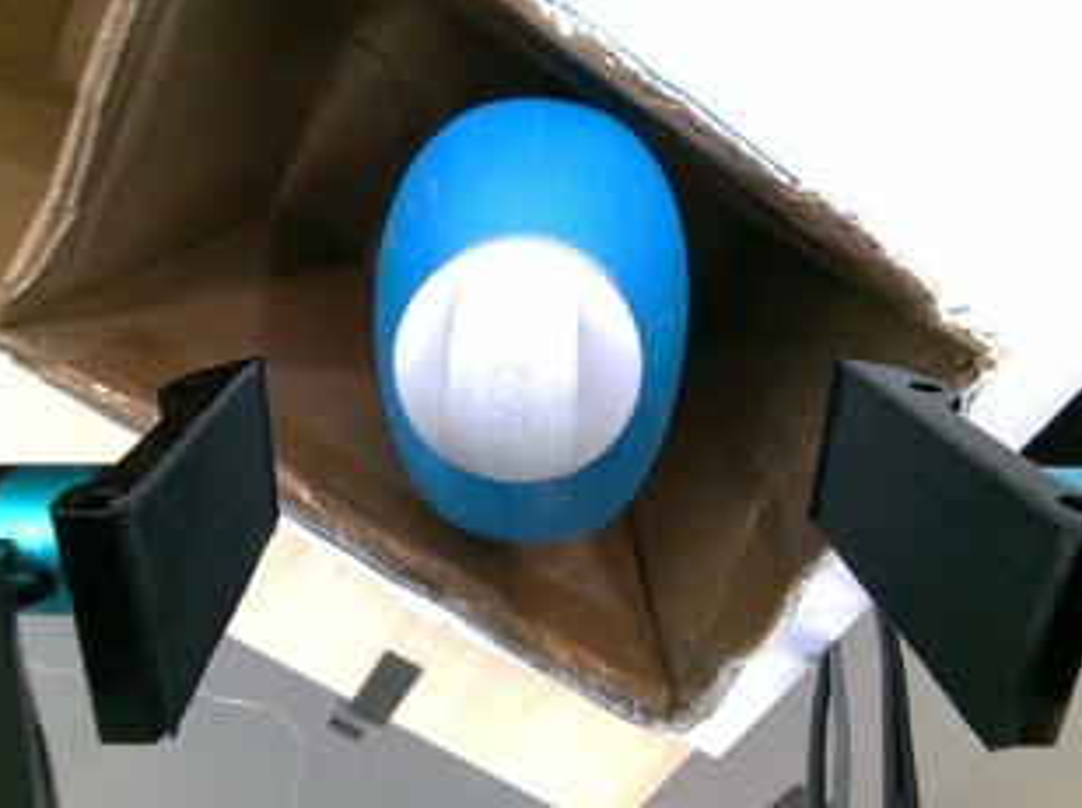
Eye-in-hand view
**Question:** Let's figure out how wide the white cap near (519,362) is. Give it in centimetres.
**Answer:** I'd say 3.1 centimetres.

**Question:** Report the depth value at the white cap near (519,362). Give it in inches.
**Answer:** It's roughly 3.5 inches from the lens.

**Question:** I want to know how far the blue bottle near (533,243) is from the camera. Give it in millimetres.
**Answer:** 92 millimetres or so.

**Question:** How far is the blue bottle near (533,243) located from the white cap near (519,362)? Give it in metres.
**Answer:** roughly 0.015 metres

